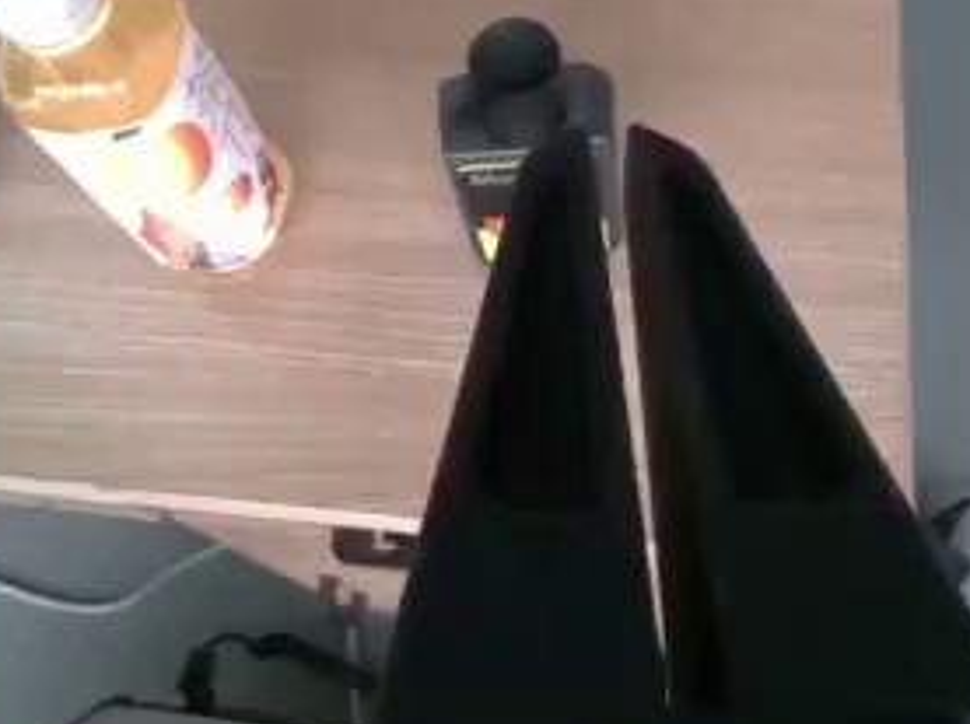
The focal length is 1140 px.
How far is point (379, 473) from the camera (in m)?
0.462
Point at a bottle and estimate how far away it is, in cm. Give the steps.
Position in the image: (117, 89)
Edges: (56, 160), (192, 24)
Size in the image = sqrt((192 - 56)**2 + (160 - 24)**2) = 192 px
Physical size ~ 7.0 cm
Distance = focal length * physical size / size in the image = 1140 * 7.0 / 192 = 41.6 cm
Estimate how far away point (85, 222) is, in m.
0.522
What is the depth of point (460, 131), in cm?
42.7
